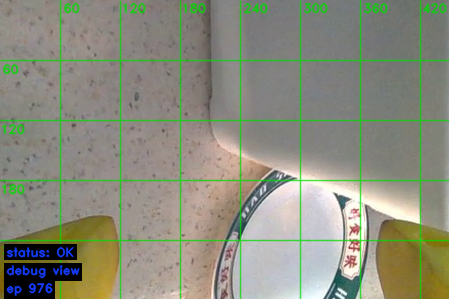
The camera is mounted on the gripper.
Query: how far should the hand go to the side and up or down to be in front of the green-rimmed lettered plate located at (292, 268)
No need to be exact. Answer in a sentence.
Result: To aim the arm at the green-rimmed lettered plate located at (292, 268), jog it 4 cm right and 22 cm down.
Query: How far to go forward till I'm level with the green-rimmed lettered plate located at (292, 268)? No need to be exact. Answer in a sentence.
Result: Counting only the direction the gripper points, the green-rimmed lettered plate located at (292, 268) is ahead of the jaw tips by 17 cm.
